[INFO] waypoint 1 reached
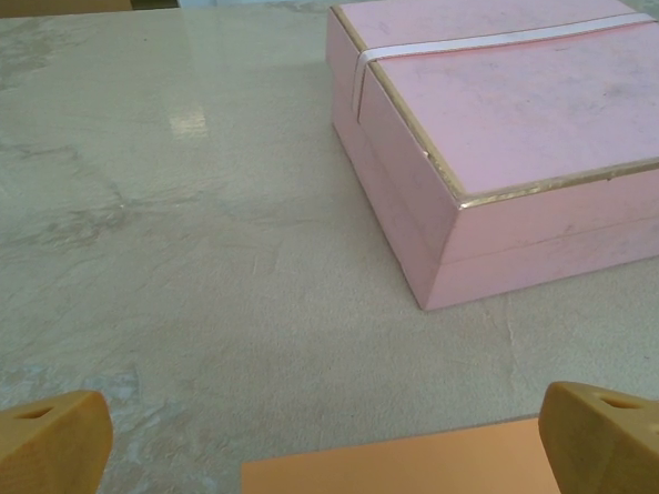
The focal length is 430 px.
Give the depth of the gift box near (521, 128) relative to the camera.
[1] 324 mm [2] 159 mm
[2] 159 mm

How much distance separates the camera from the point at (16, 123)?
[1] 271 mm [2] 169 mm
[1] 271 mm

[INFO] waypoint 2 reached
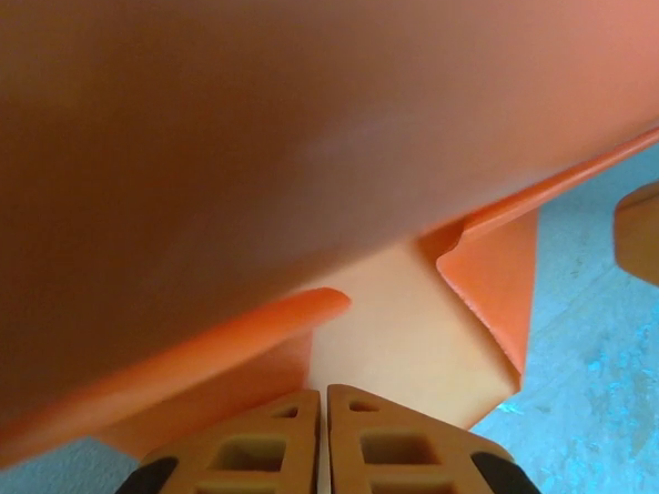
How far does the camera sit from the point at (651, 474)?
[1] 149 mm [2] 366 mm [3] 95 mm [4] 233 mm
[1] 149 mm

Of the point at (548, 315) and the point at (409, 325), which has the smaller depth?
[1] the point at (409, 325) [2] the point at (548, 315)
[1] the point at (409, 325)

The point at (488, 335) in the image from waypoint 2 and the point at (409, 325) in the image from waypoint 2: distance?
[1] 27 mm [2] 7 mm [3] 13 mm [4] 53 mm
[1] 27 mm

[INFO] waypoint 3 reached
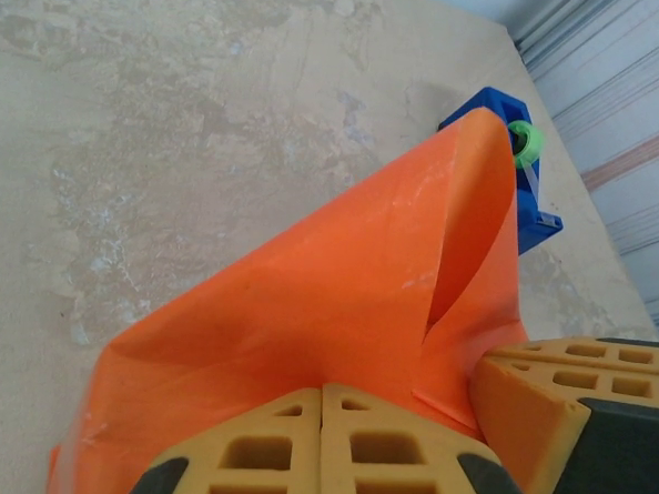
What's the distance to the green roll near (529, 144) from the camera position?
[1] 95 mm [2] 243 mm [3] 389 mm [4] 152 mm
[3] 389 mm

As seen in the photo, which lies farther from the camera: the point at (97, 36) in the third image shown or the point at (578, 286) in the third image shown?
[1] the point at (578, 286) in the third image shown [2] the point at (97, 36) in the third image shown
[1] the point at (578, 286) in the third image shown

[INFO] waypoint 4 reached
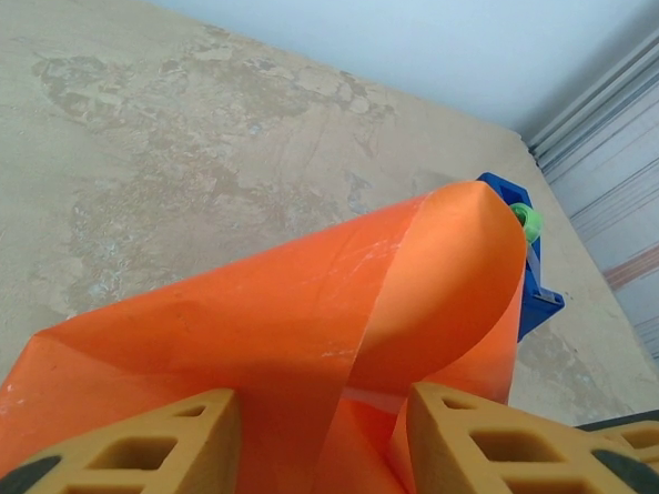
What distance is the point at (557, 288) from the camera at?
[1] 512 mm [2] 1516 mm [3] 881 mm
[1] 512 mm

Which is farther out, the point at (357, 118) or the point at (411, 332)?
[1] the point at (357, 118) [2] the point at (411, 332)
[1] the point at (357, 118)

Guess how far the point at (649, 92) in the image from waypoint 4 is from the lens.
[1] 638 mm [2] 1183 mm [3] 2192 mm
[1] 638 mm

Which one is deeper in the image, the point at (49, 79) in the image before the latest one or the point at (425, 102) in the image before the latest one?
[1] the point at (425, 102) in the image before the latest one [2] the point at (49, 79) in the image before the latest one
[1] the point at (425, 102) in the image before the latest one

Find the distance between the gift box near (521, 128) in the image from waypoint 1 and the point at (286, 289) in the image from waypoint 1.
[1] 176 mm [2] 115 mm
[2] 115 mm

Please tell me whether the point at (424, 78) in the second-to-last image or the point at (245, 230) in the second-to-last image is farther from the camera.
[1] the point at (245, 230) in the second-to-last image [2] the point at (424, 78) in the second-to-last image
[2] the point at (424, 78) in the second-to-last image

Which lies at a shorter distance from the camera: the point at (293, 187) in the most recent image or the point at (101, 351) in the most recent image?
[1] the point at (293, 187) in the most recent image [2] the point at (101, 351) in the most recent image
[2] the point at (101, 351) in the most recent image

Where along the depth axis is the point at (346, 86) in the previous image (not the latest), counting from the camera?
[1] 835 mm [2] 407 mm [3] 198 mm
[2] 407 mm

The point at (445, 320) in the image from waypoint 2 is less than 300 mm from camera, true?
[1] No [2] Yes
[2] Yes

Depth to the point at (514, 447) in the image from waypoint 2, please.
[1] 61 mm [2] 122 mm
[2] 122 mm

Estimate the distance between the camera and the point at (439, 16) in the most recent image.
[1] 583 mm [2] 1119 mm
[1] 583 mm

